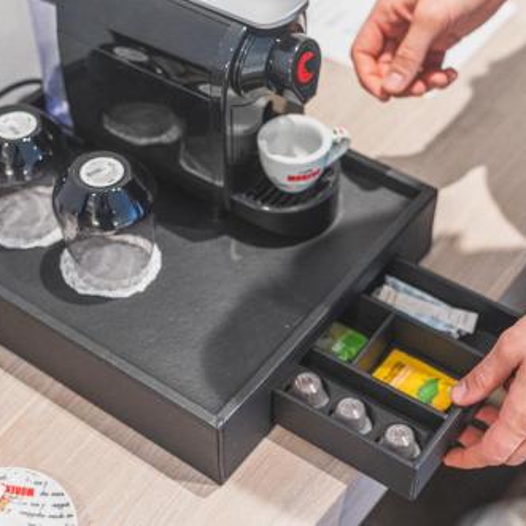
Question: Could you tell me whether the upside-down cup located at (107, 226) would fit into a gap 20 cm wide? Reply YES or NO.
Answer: YES.

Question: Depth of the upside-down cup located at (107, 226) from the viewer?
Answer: 1.36 m.

